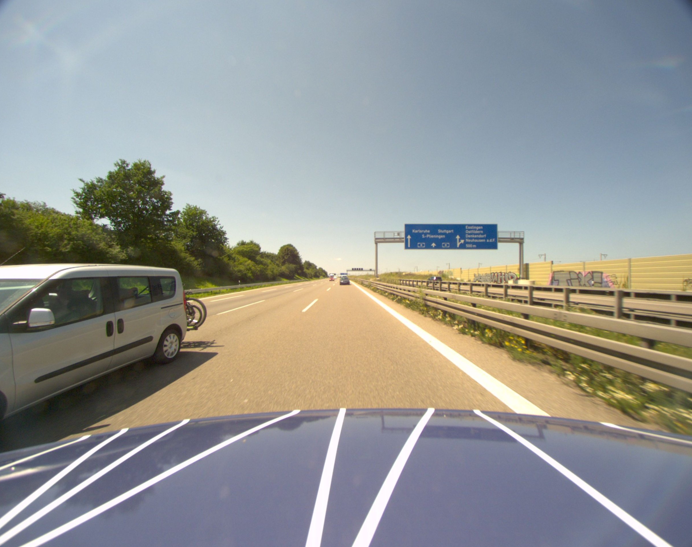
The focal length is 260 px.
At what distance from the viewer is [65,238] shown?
60.7 feet

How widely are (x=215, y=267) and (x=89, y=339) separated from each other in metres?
40.8

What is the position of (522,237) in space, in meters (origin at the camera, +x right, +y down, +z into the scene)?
(27.19, -5.54, 40.60)

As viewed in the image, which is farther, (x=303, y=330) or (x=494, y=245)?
(x=494, y=245)

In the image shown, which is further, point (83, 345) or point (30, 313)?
point (30, 313)

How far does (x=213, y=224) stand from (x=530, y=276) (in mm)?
47666

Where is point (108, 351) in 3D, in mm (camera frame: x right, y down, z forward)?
(-3293, 1080, 3560)

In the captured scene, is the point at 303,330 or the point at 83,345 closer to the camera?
the point at 83,345

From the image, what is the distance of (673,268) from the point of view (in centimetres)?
2256

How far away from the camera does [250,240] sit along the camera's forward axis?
77.3 metres

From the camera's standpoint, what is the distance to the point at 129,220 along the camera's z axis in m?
25.9

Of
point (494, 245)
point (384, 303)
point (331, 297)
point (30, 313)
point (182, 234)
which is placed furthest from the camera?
point (494, 245)

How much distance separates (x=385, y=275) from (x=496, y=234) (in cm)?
2076

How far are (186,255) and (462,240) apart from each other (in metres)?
38.5

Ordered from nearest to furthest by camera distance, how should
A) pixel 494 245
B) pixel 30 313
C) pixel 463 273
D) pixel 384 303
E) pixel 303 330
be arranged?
pixel 30 313 → pixel 303 330 → pixel 384 303 → pixel 494 245 → pixel 463 273

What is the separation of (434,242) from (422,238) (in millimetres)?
1962

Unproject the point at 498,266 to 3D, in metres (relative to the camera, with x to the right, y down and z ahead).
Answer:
(28.30, -1.34, 48.85)

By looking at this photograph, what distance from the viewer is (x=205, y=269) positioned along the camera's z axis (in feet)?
117

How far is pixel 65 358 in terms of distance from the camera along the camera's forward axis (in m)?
2.98

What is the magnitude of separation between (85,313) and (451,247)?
41.7m

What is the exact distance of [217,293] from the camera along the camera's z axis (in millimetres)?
27053

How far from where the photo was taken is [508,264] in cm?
4584

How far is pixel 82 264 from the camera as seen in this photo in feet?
62.8
